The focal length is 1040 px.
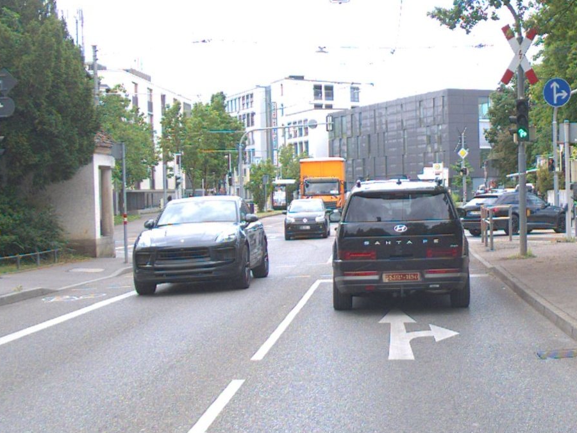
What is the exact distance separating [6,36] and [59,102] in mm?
2094

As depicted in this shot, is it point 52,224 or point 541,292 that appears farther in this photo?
point 52,224

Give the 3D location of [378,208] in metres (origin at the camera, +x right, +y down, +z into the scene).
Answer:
(1.31, -0.11, 15.08)

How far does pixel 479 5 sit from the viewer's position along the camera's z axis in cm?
1980

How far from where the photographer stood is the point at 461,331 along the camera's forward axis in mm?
11795

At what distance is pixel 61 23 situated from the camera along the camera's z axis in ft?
98.2

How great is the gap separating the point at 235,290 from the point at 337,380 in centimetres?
900

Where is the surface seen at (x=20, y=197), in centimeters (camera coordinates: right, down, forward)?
(-694, -49, 2822)

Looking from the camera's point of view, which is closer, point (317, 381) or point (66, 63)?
point (317, 381)

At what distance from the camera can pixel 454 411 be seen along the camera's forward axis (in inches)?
293

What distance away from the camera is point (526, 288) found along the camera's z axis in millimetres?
14910

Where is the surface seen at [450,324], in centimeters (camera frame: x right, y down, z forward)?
(194, 125, 1235)

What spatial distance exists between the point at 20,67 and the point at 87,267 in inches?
193

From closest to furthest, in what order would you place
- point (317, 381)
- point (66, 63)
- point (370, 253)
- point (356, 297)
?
point (317, 381) < point (370, 253) < point (356, 297) < point (66, 63)

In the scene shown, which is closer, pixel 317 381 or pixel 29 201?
pixel 317 381

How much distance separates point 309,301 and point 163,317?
2.36m

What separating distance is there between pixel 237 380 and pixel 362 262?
4445 mm

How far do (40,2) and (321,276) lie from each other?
12.7 m

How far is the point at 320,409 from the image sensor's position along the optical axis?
7.75 meters

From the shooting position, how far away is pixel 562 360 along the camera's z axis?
9593mm

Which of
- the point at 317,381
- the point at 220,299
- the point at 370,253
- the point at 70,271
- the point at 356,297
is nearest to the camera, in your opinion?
the point at 317,381

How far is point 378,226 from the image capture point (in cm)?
1301

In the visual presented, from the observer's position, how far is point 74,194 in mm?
30935
